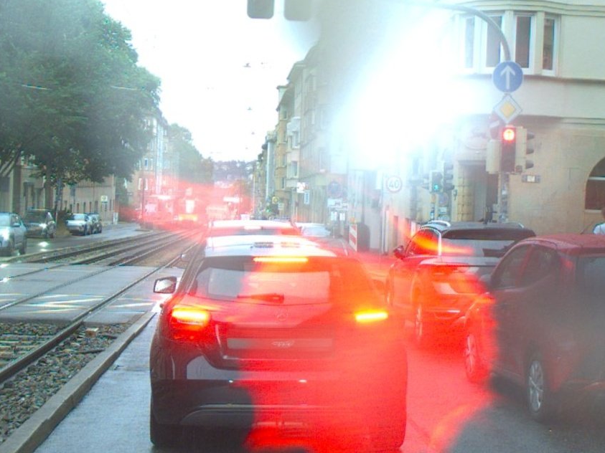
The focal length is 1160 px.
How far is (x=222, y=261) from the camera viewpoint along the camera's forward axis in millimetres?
7674

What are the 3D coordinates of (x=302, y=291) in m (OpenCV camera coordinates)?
(0.00, 0.41, 7.60)

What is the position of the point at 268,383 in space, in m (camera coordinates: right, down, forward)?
(-0.23, 0.97, 7.50)

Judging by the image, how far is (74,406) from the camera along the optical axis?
375 inches

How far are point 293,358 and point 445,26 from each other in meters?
33.3

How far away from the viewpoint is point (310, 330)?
7546mm

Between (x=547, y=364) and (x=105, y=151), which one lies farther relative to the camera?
(x=105, y=151)

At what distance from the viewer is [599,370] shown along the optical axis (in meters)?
9.12

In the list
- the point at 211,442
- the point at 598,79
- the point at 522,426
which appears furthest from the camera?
the point at 598,79

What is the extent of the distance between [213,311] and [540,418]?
320cm

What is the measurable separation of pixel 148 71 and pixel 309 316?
73385 millimetres

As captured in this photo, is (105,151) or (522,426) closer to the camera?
(522,426)

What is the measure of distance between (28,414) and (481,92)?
27.2 m

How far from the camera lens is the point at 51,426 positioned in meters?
8.13

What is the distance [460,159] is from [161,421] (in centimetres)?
2885

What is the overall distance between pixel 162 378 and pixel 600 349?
140 inches

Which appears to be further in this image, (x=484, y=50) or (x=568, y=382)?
(x=484, y=50)

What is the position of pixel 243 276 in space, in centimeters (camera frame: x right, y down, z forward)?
(-39, 31, 760)

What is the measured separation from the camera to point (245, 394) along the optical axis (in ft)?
24.6

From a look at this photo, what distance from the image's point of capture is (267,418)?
7545 millimetres

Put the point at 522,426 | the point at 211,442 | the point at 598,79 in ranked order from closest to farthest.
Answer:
the point at 211,442 → the point at 522,426 → the point at 598,79

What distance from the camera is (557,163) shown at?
34641 mm

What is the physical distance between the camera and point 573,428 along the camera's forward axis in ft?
29.4
